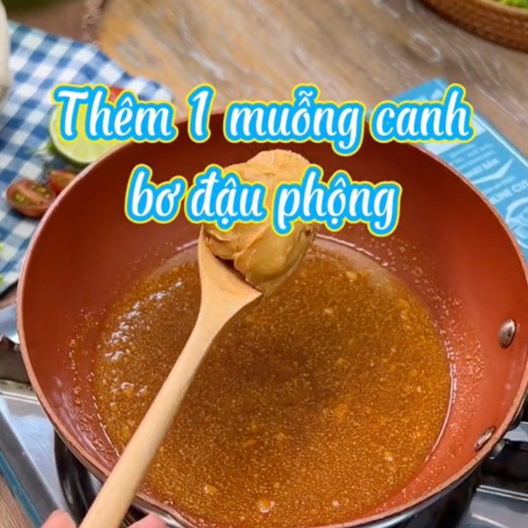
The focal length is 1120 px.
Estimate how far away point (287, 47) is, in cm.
68.7
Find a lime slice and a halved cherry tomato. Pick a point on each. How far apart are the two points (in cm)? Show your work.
Lime slice: pixel (80, 143), depth ≈ 63.8 cm
Halved cherry tomato: pixel (30, 197), depth ≈ 61.8 cm
Difference across the image ≈ 4.0 cm
Depth difference = 63.8 − 61.8 = 2.0 cm
Distance = √(difference across the image² + depth difference²) = √(4.0² + 2.0²) = 4.5 cm
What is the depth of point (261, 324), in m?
0.560
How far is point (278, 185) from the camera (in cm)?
49.8
